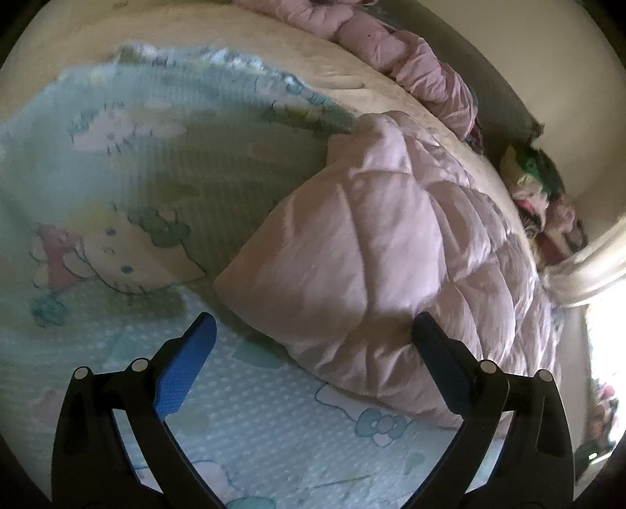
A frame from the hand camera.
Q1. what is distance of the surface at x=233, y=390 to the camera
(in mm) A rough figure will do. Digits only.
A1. 113

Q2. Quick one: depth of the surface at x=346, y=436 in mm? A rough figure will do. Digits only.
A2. 125

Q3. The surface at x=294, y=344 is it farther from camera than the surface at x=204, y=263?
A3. no

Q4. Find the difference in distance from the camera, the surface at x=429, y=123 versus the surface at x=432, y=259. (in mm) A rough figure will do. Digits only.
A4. 592

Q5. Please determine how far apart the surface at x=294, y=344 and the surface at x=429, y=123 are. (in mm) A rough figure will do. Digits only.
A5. 904

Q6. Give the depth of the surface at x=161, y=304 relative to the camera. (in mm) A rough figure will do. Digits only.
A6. 114

